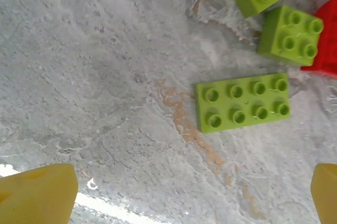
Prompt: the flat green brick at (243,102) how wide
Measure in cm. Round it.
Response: about 3 centimeters

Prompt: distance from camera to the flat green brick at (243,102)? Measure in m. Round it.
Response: about 0.17 meters

